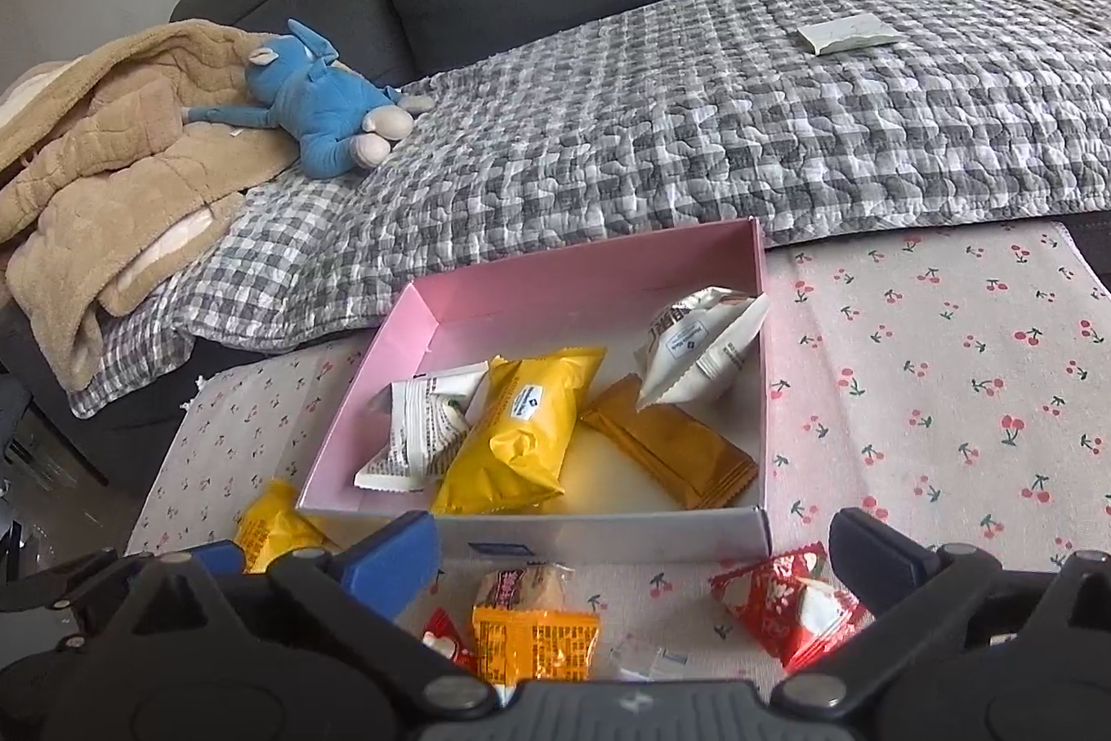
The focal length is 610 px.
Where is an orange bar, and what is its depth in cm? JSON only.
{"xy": [672, 453], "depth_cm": 29.4}
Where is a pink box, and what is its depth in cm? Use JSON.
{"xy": [558, 285], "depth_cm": 41.0}
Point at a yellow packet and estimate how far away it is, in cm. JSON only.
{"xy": [521, 432], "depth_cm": 29.2}
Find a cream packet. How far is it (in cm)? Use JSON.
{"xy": [705, 346], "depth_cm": 28.8}
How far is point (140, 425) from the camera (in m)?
0.682
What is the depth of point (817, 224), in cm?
36.9
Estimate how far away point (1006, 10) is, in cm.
45.1
